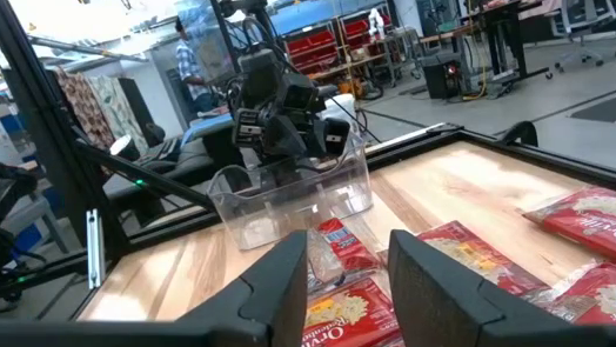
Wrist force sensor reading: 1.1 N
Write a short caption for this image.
A robot gripper over a wooden table scattered with red snack packets and a clear bin.
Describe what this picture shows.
A gripper's two dark fingers point toward red food packets lying on a wooden tabletop, with a clear plastic bin, another robot arm and a cluttered workshop or lab behind them.
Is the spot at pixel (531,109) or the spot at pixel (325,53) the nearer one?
It's the spot at pixel (531,109).
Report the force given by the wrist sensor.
The wrist sensor reads 1.1 N.
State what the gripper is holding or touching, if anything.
The gripper doesn't appear to be holding anything, though its fingers are in front of some red packets.
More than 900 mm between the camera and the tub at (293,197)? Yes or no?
No.
